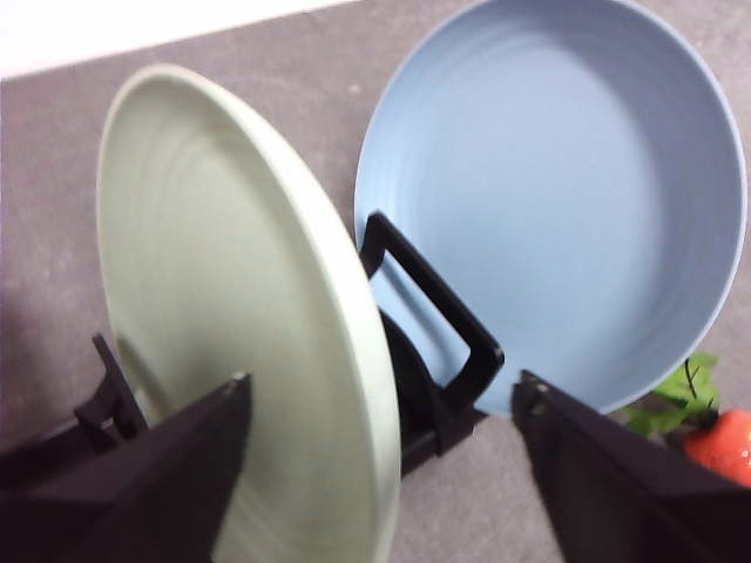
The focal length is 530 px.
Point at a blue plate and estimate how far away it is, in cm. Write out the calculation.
Position in the image: (553, 192)
Edge pixels: (438, 28), (682, 359)
Size in pixels = sqrt((682 - 438)^2 + (359 - 28)^2) = 411 px
Actual size ≈ 19.8 cm
Depth = focal length * actual size / size in pixels = 530 * 19.8 / 411 = 25.5 cm
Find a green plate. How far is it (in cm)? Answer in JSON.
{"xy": [239, 305], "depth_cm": 21.8}
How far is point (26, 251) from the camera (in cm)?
35.0
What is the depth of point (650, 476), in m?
0.08
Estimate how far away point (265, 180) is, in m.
0.17
